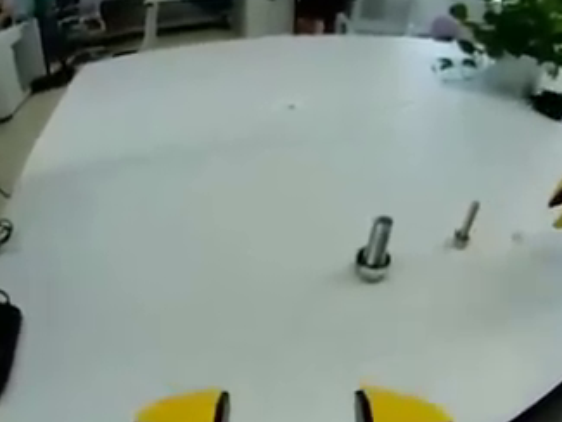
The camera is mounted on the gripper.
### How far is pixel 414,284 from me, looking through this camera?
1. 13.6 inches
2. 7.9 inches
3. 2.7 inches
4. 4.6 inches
1. 13.6 inches

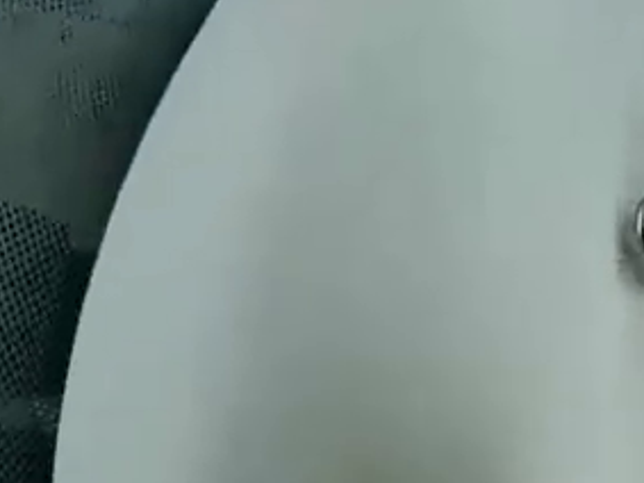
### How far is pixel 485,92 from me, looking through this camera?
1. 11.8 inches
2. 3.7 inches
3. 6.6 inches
3. 6.6 inches

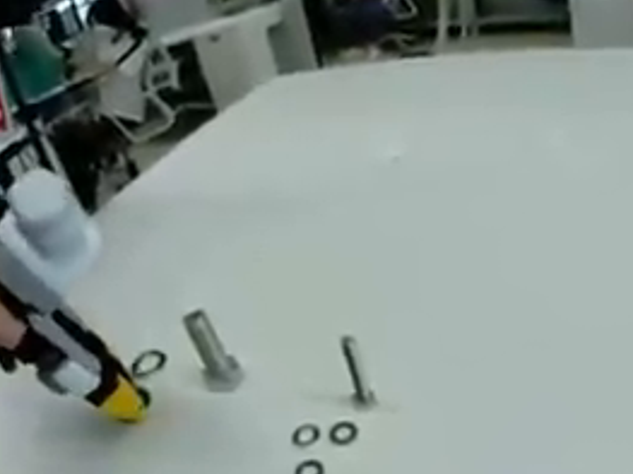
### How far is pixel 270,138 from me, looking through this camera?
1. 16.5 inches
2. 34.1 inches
2. 34.1 inches

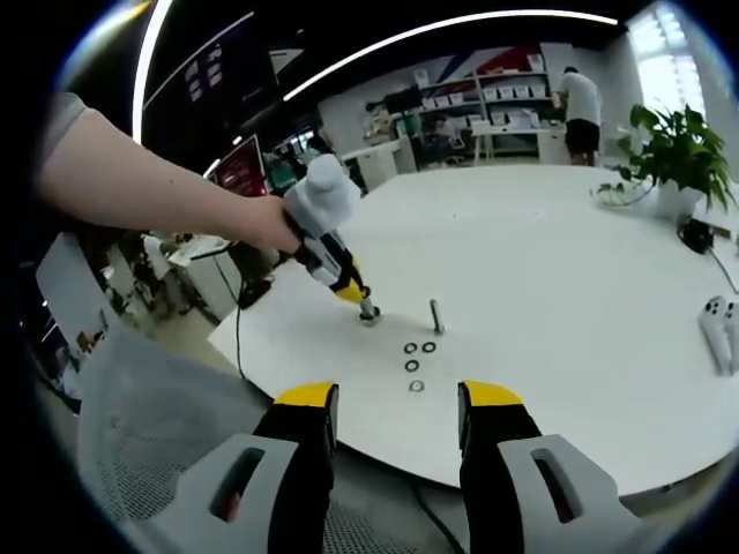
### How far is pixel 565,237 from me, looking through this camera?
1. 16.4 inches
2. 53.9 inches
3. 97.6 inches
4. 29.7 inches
1. 16.4 inches

